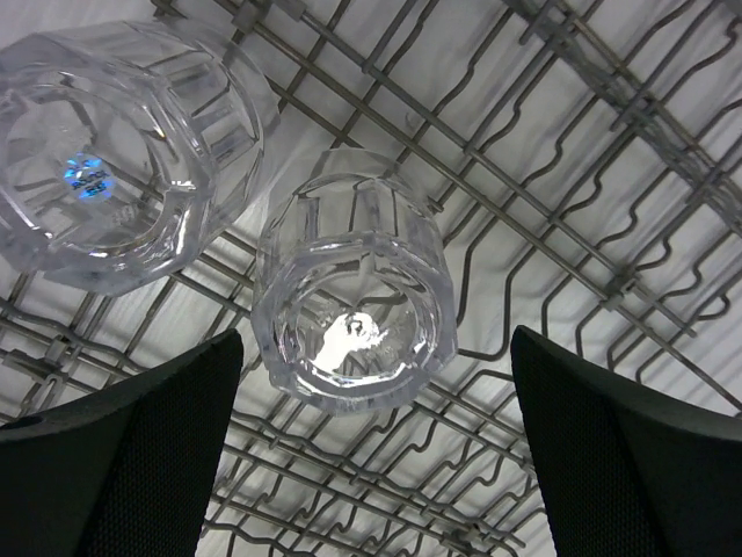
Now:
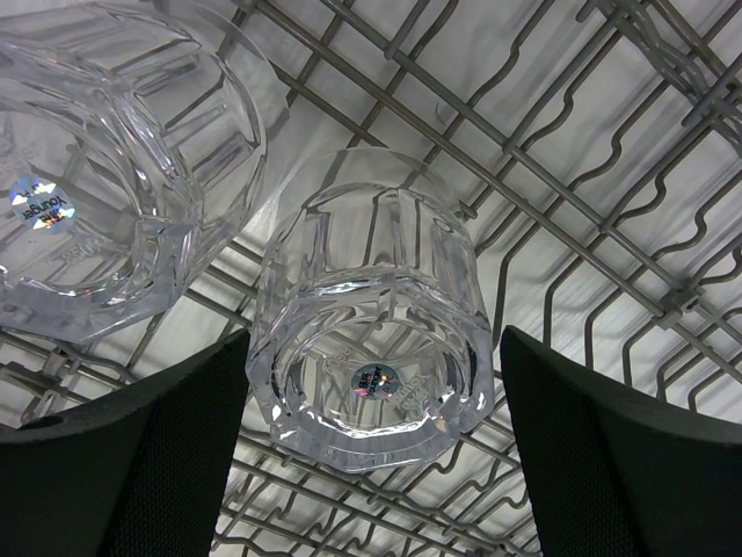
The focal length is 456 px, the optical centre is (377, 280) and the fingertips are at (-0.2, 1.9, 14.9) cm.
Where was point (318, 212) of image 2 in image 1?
[307, 198]
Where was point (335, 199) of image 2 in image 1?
[322, 187]
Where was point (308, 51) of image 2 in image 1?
[297, 66]
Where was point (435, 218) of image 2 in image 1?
[409, 205]
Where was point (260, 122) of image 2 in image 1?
[258, 122]
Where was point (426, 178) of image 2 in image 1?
[398, 176]
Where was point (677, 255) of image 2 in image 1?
[617, 245]
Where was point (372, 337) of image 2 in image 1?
[355, 296]
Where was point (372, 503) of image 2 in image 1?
[355, 485]
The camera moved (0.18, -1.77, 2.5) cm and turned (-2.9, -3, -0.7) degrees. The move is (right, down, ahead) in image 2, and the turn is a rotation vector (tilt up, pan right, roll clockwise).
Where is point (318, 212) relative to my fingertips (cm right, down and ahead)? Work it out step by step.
In image 1: (307, 198)
Lens distortion: small
Corrected for the turn = (307, 198) rotated by (2.9, 3, 0.7) degrees = (332, 174)
Disparity in y = 174 - 212 = -38 px
Pixels from centre = 174 - 280 = -106 px
Depth = (focal length * move down - pixels from centre * move ahead) / disparity = (456 * (-1.77) - (-106) * 2.5) / (-38) = (-807.12 - (-265)) / (-38) = -542.12 / (-38) = 14.3 cm
Right of the camera = (x - centre x) * depth / focal length = (318 - 377) * 14.3 / 456 = -1.9 cm
Down from the camera = (y - centre y) * depth / focal length = (212 - 280) * 14.3 / 456 = -2.1 cm
From the fingertips = (right, down, depth) - fingertips = (-1.9, -2.1, 14.3) - (-0.2, 1.9, 14.9) = (-1.7, -4.0, -0.6) cm
Would the fingertips close on that exact spot? no
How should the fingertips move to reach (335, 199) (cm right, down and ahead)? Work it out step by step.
In image 1: (322, 187)
Lens distortion: small
Corrected for the turn = (322, 187) rotated by (2.9, 3, 0.7) degrees = (347, 163)
Disparity in y = 163 - 199 = -36 px
Pixels from centre = 163 - 280 = -117 px
Depth = (focal length * move down - pixels from centre * move ahead) / disparity = (456 * (-1.77) - (-117) * 2.5) / (-36) = (-807.12 - (-292.5)) / (-36) = -514.62 / (-36) = 14.3 cm
Right of the camera = (x - centre x) * depth / focal length = (335 - 377) * 14.3 / 456 = -1.3 cm
Down from the camera = (y - centre y) * depth / focal length = (199 - 280) * 14.3 / 456 = -2.5 cm
From the fingertips = (right, down, depth) - fingertips = (-1.3, -2.5, 14.3) - (-0.2, 1.9, 14.9) = (-1.1, -4.4, -0.6) cm
Would the fingertips close on that exact spot? no
